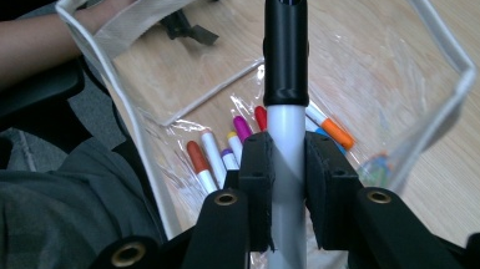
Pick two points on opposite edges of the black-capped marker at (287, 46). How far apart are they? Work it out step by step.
True size ~ 1.7 cm
Opposite edges: (263, 46), (308, 46)
Size in pixels = 308 - 263 = 45 px
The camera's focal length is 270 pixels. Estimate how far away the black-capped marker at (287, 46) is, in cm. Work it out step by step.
Distance from the camera = focal length * true size / size in pixels = 270 * 1.7 / 45 = 10.2 cm
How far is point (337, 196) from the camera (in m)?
0.076
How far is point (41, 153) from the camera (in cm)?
109.7
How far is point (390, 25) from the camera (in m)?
0.413
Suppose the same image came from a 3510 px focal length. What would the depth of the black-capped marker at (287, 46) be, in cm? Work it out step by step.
Distance from the camera = focal length * true size / size in pixels = 3510 * 1.7 / 45 = 132.6 cm
